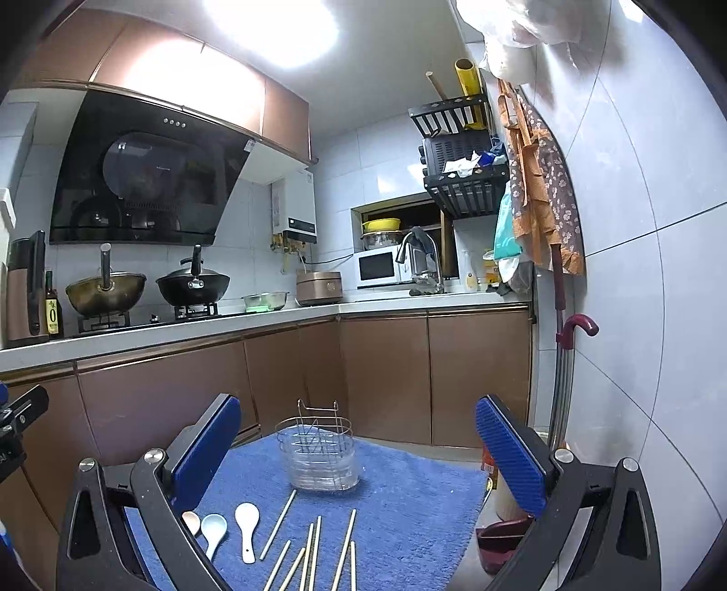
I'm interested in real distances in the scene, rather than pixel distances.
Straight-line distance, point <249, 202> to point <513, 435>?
182.2 cm
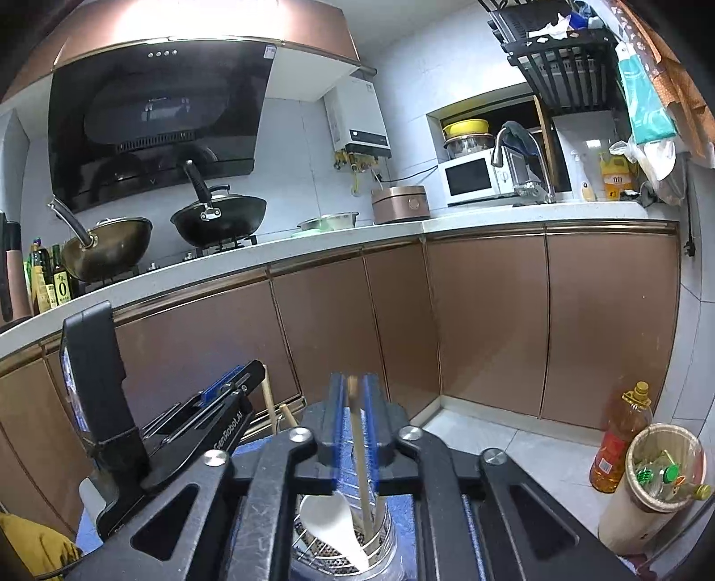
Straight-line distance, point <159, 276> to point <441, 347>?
96.6 cm
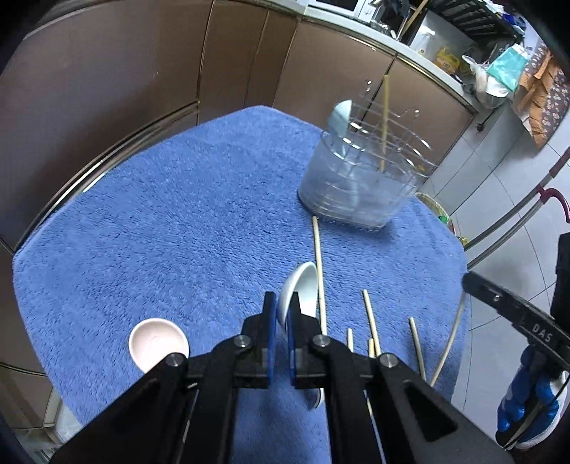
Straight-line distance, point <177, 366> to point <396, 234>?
33.8 cm
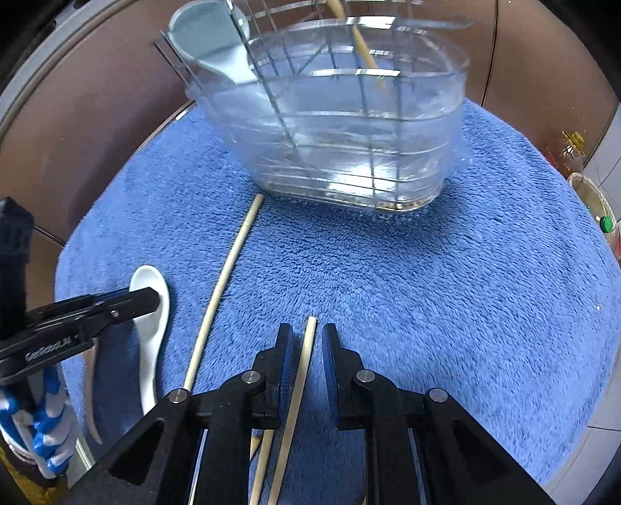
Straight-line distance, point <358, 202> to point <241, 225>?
8.4 cm
